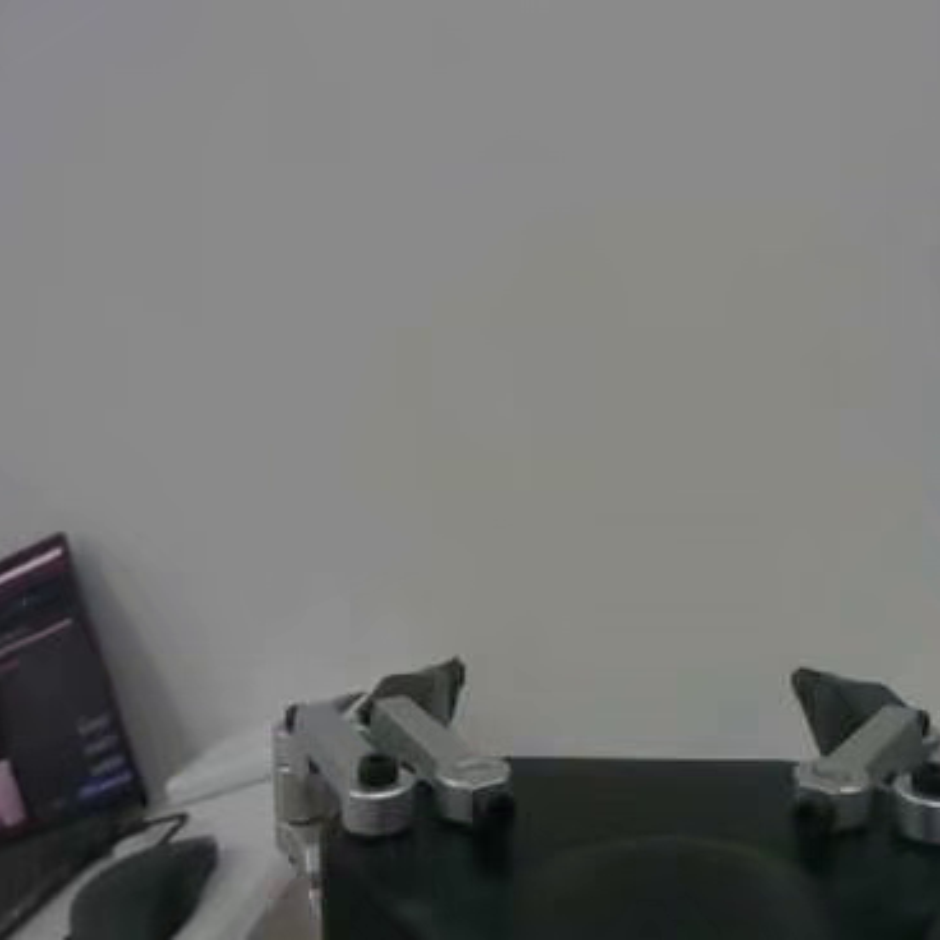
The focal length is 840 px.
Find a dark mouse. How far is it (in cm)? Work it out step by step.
Location: (139, 900)
Opposite edges: (80, 888), (200, 888)
Size in pixels = 200 - 80 = 120 px
Physical size: about 6.8 cm
Depth = focal length * physical size / size in pixels = 840 * 6.8 / 120 = 47.6 cm
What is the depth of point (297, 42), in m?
0.65
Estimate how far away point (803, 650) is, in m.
0.66
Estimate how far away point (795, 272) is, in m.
0.62
